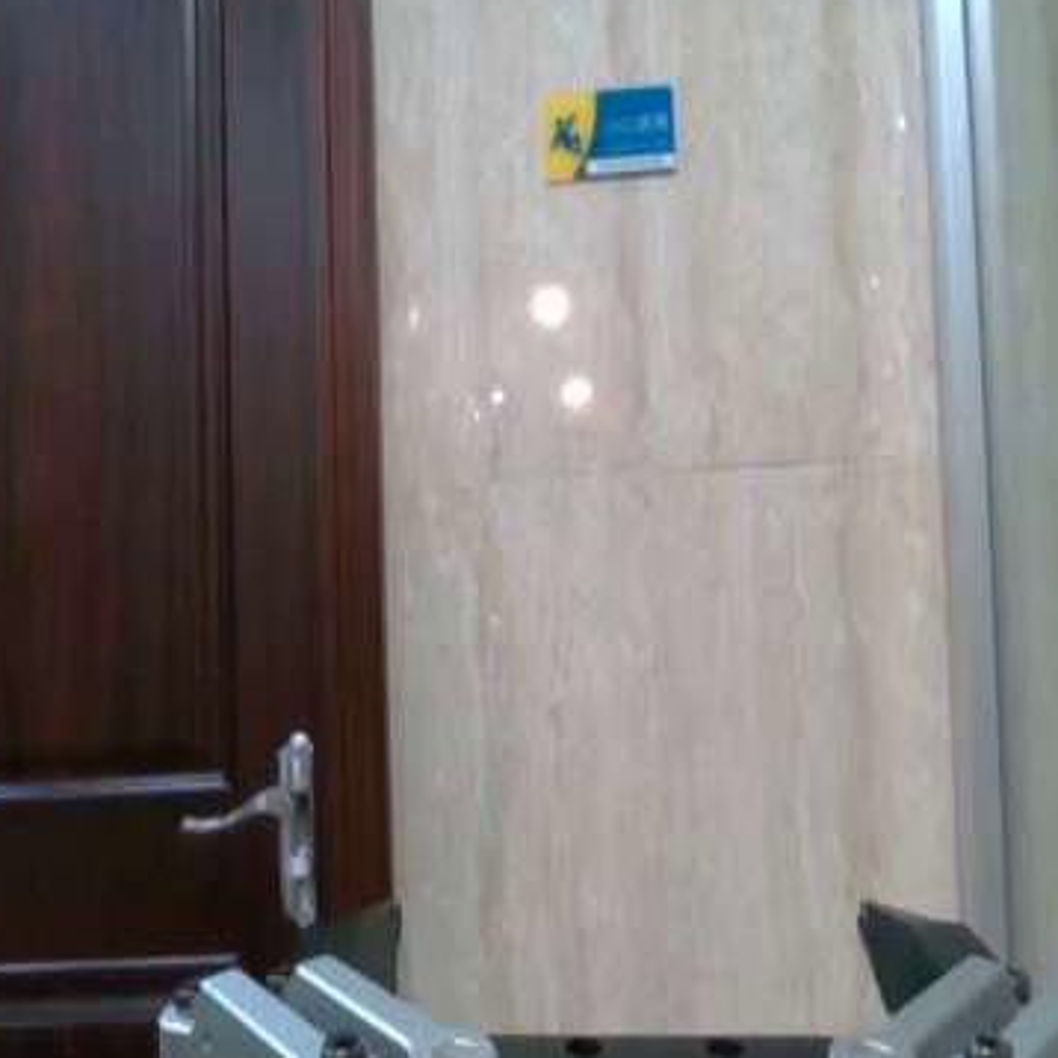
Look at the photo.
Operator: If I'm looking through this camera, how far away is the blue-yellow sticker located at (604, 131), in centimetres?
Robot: 88.3 centimetres
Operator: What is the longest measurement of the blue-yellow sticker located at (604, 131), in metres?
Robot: 0.119 metres
